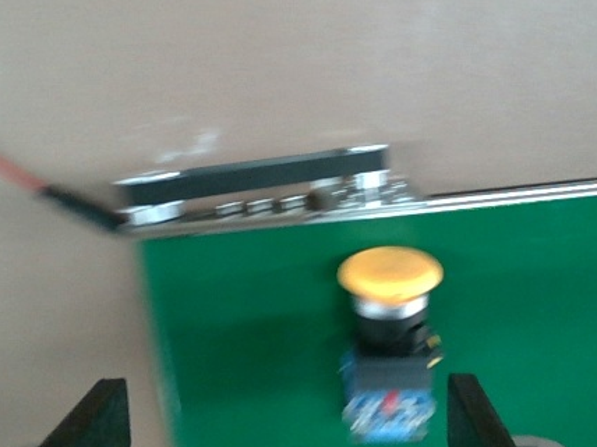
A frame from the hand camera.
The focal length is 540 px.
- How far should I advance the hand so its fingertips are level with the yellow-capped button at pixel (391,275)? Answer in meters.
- It's 0.070 m.
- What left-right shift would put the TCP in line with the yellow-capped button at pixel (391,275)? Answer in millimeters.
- Roughly 39 mm right for the yellow-capped button at pixel (391,275).
